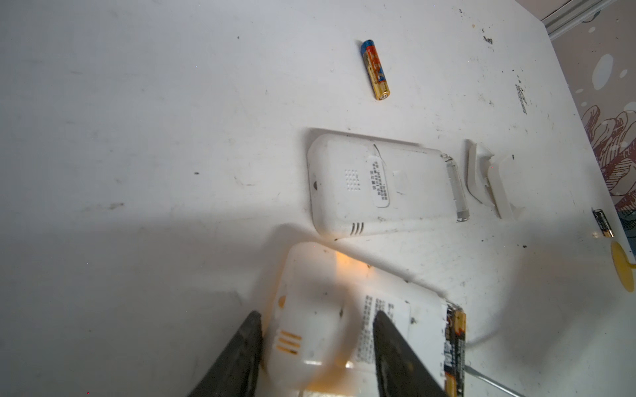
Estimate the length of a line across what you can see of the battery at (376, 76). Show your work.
Real span ≈ 4.3 cm
Edges: (365, 41), (384, 98)
Span in pixels = √((384 − 365)² + (98 − 41)²) = 60 px
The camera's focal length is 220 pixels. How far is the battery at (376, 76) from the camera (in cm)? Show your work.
Depth = focal length × real span / span in pixels = 220 × 4.3 / 60 = 15.8 cm
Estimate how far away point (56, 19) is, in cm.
8.9
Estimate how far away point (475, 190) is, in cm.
19.6
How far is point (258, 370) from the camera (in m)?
0.087
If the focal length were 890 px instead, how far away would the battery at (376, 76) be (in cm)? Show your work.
Depth = focal length × real span / span in pixels = 890 × 4.3 / 60 = 63.8 cm
